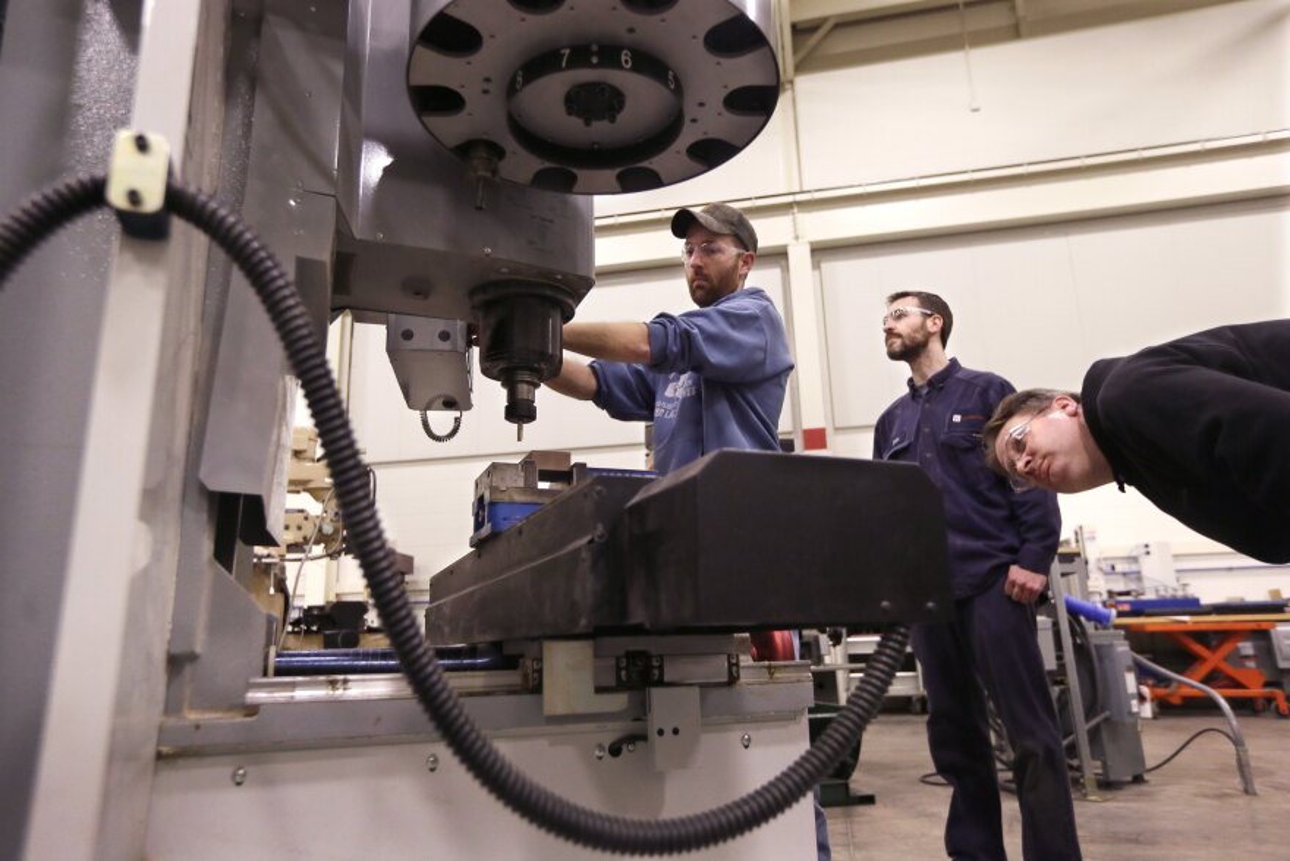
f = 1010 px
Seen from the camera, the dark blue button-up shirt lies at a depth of 3.1 metres.
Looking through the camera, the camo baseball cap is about 2.6 metres away.
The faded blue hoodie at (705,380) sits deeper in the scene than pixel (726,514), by 1.2 metres.
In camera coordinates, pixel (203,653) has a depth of 1.4 metres.
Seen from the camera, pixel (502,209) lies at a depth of 1.8 metres.
